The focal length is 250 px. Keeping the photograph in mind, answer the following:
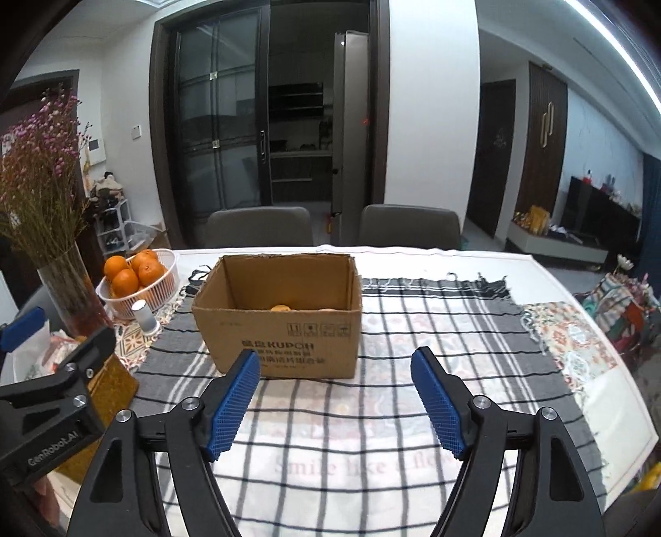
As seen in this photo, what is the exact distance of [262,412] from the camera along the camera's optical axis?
0.336 m

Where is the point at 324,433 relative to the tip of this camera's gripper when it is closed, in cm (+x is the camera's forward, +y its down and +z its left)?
(18.3, 17.1, 1.4)

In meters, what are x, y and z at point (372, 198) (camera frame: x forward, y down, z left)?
(1.543, -0.544, -0.242)

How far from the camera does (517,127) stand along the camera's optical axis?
6.087ft

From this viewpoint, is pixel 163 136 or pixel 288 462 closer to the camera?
pixel 288 462

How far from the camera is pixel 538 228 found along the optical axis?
1959 mm

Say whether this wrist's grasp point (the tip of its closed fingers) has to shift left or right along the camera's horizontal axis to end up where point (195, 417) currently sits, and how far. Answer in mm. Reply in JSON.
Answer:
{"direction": "left", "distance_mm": 45}

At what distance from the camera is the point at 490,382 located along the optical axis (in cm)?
36.5

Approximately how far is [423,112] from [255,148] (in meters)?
1.054

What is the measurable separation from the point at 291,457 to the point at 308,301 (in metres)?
0.278

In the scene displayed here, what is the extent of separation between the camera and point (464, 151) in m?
1.294

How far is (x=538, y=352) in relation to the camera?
403 millimetres

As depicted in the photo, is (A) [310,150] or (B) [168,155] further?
(A) [310,150]

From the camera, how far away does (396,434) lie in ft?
1.010

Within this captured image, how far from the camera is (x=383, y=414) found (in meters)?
0.336

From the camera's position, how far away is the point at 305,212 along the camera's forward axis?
77.2 cm

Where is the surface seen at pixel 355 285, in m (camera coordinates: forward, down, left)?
(0.374, 0.001, -0.031)

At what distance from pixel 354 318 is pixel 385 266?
0.403 m

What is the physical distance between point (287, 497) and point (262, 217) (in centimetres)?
74.7

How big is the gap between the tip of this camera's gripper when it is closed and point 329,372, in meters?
0.267

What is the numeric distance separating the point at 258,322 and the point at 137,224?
176.5 centimetres

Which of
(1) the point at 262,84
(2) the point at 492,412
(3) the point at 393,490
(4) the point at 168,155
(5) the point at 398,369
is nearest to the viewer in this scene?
(2) the point at 492,412

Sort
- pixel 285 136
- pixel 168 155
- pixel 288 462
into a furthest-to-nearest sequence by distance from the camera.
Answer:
1. pixel 285 136
2. pixel 168 155
3. pixel 288 462

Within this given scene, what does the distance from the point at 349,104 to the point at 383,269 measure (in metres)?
1.315

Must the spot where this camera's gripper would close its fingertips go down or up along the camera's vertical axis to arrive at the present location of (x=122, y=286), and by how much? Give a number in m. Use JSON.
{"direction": "up", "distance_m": 0.031}

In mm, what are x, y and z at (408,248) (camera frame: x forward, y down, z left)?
(779, -116, -234)

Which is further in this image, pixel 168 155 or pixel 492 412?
pixel 168 155
